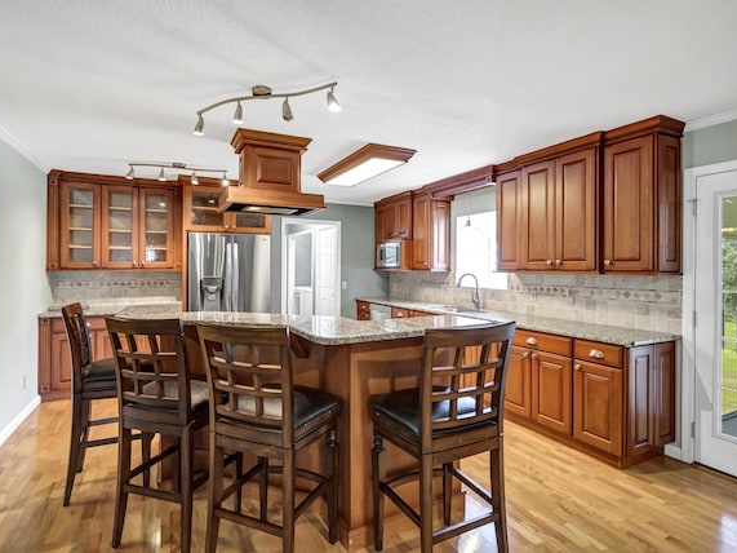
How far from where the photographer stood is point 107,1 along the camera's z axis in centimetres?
163

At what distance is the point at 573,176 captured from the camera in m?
3.42

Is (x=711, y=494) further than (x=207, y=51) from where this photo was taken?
Yes

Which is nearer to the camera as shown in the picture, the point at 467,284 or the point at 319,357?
the point at 319,357

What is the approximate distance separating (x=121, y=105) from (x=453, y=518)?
313 cm

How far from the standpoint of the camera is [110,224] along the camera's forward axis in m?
4.68

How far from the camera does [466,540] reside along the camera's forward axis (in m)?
2.09

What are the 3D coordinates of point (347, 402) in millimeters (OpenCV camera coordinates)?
(-101, 609, 2055)

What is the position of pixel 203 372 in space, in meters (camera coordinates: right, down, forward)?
(-1.00, 0.58, 2.54)

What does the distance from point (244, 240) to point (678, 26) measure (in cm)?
413

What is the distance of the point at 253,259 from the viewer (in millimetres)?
4884

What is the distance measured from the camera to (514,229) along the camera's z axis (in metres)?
3.98

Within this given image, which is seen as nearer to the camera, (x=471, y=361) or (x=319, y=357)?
(x=319, y=357)

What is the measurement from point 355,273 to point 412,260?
1057mm

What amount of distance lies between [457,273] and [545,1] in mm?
3732

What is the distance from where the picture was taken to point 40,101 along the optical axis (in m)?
2.58

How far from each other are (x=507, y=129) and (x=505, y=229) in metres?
1.15

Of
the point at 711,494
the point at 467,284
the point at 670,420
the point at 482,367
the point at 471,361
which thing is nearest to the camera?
the point at 482,367

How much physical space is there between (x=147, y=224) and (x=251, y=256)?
49.0 inches

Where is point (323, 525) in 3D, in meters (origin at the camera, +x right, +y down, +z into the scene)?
(-0.23, 1.27, 2.18)

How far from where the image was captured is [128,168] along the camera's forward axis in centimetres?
427

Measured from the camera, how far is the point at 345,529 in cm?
205

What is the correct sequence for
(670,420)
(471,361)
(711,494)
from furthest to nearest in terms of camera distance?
1. (471,361)
2. (670,420)
3. (711,494)
